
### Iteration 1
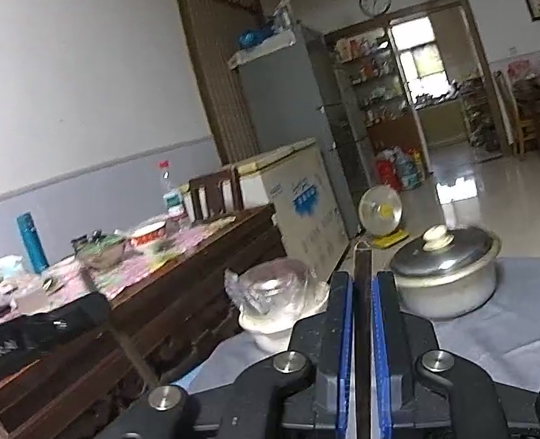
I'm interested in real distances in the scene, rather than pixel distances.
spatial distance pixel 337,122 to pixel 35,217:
2.57 metres

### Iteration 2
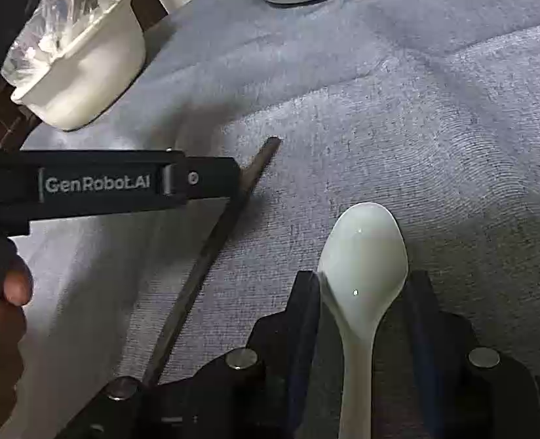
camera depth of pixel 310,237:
0.16 metres
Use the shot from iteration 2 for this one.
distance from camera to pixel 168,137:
0.28 metres
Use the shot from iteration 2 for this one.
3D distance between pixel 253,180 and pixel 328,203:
0.05 metres
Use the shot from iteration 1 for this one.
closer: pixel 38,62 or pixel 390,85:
pixel 38,62
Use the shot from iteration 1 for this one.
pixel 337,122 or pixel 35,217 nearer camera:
pixel 35,217
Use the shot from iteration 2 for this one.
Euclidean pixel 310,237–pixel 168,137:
0.16 metres
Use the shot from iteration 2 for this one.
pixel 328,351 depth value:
0.13 metres
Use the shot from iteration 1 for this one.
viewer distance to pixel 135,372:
0.70 metres
